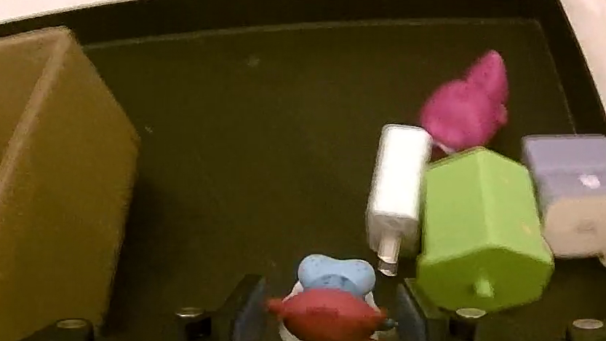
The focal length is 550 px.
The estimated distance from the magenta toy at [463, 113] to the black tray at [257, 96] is 0.13 m.
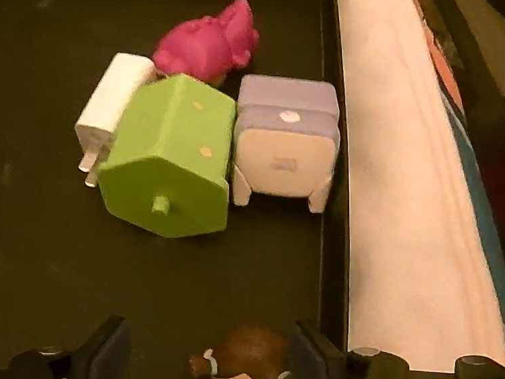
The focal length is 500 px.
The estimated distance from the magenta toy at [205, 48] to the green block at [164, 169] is 0.08 m.
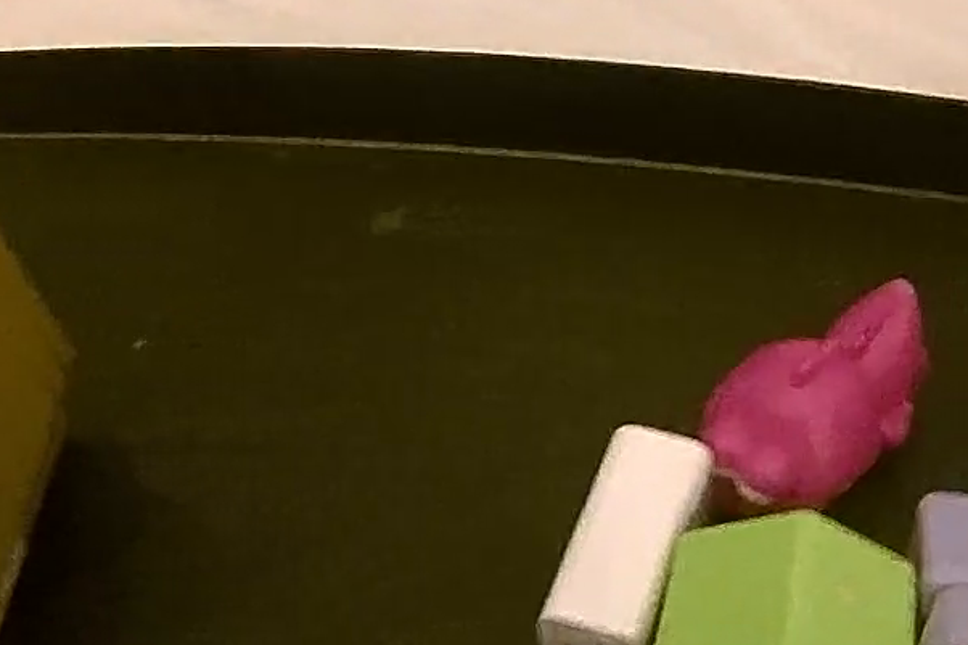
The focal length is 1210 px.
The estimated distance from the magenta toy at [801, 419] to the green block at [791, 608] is 0.06 m.
